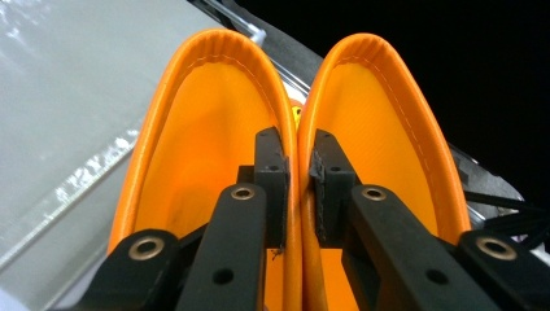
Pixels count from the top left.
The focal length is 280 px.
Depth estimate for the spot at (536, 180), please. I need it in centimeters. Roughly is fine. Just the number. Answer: 140
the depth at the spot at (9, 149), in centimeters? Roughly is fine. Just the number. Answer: 43
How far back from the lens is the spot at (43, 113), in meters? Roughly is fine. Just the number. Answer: 0.47
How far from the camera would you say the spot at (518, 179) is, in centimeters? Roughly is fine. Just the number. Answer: 145
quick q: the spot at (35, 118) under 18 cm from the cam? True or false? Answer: false
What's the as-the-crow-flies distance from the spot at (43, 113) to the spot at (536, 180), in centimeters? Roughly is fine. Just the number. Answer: 195
